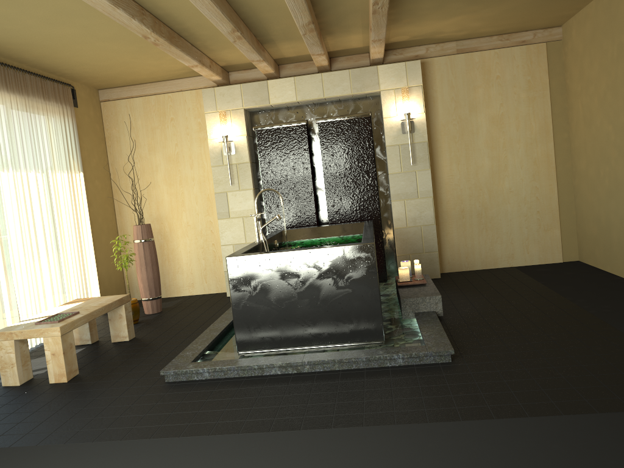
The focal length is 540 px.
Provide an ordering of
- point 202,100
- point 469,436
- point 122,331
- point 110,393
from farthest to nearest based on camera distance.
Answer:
point 202,100
point 122,331
point 110,393
point 469,436

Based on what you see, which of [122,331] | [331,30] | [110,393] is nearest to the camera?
[110,393]

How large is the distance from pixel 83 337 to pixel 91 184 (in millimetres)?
2139

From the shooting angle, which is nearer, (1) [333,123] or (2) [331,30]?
(2) [331,30]

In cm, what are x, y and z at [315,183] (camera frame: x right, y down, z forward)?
(4, -50, 645)

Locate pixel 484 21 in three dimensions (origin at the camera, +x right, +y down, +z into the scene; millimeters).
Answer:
(1754, -2079, 5488)

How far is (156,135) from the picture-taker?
663 centimetres

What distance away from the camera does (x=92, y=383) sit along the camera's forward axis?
3727mm

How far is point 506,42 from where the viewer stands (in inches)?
240

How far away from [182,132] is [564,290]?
4.57m

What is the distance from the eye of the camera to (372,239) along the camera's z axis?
13.1 ft

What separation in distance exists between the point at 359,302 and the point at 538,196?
344 centimetres

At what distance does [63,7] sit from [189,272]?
357cm

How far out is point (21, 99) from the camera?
5088 mm

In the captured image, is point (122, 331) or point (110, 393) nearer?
point (110, 393)

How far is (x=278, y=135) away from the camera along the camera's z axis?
616 centimetres

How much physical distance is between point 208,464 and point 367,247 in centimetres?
183

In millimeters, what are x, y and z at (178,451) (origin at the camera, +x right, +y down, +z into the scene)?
(-639, 1076, 2579)

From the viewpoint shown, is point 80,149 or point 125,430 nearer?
point 125,430

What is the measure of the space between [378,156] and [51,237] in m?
3.62

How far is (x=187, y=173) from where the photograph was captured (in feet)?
21.8

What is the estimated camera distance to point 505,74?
6.14 meters

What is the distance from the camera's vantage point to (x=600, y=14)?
5.05 meters
